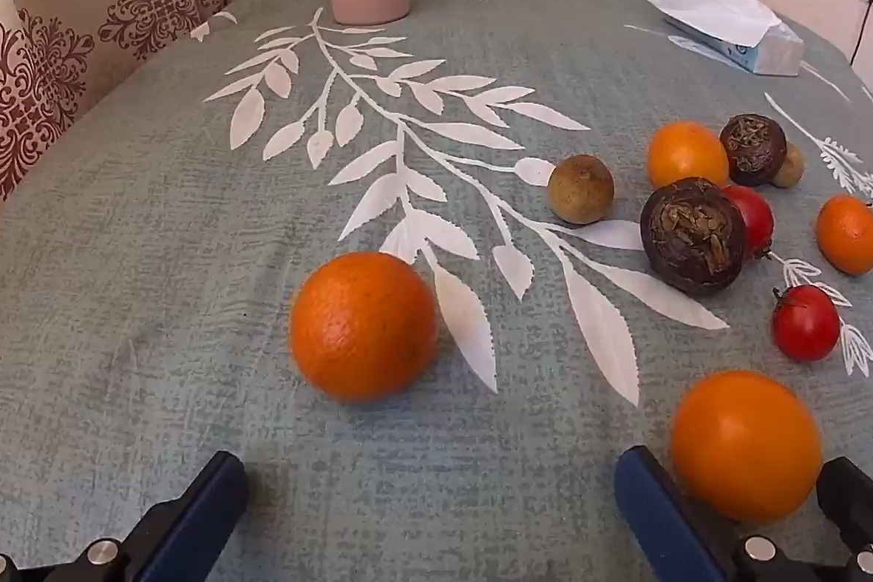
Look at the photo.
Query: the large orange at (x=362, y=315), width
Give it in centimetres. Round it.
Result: 4
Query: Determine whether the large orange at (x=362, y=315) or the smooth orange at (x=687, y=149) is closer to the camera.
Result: large orange
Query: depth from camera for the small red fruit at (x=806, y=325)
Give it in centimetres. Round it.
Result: 12
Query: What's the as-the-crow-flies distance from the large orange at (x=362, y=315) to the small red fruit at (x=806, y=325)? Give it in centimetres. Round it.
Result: 14
